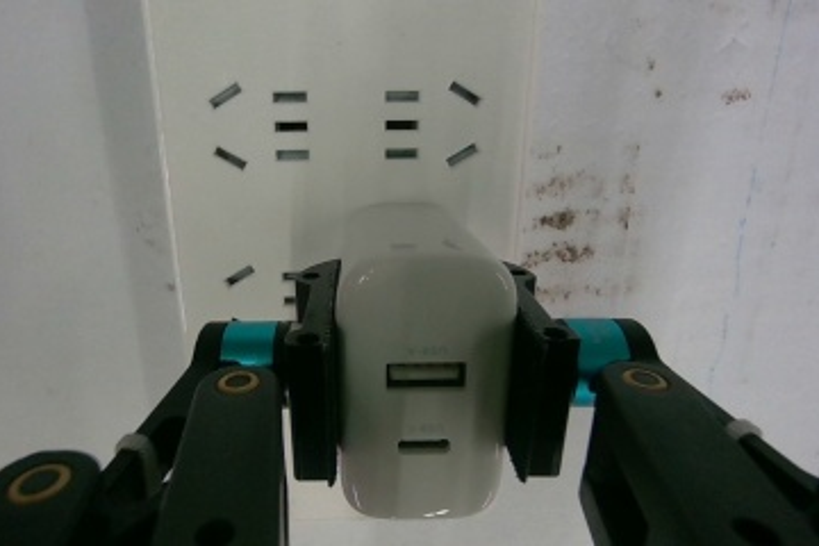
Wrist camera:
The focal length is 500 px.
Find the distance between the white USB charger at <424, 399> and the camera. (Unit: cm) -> 8.4 centimetres
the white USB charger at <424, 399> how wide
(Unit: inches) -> 1.1 inches
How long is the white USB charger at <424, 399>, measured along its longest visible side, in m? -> 0.068 metres
